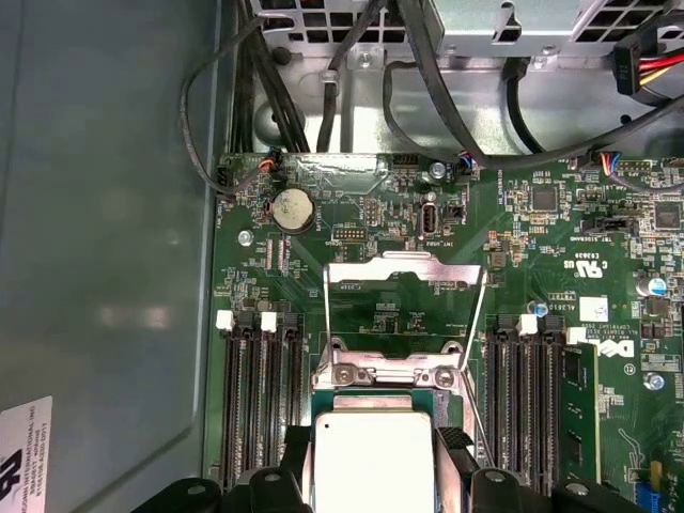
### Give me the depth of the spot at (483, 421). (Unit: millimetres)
196 mm

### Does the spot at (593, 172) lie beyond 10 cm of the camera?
yes

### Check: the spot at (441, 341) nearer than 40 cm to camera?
yes

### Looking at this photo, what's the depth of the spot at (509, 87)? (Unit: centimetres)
21.7 cm

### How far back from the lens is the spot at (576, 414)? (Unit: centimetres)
17.7 cm

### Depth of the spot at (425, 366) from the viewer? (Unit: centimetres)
19.1 cm

